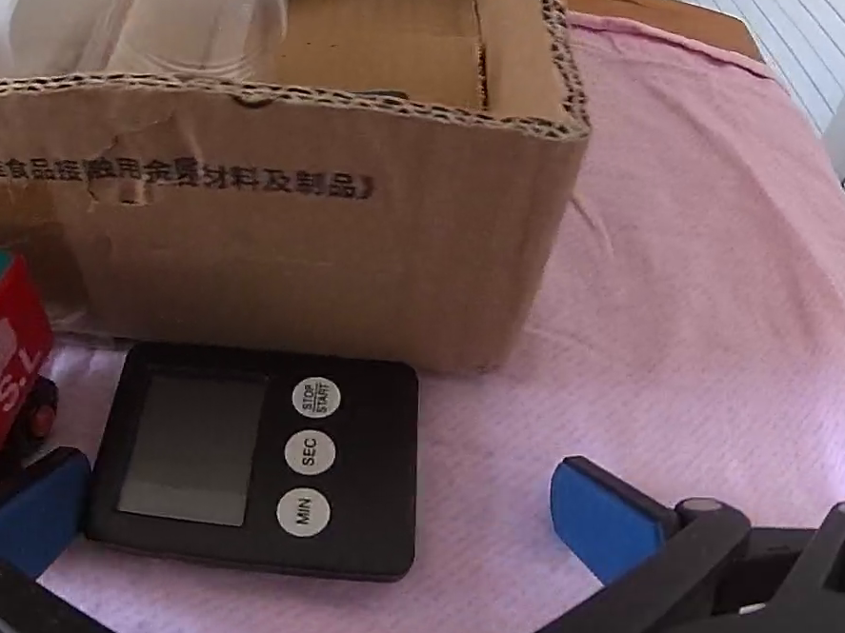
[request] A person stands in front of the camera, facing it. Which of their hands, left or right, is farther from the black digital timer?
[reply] Left.
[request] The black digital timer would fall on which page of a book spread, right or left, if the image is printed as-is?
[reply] Left.
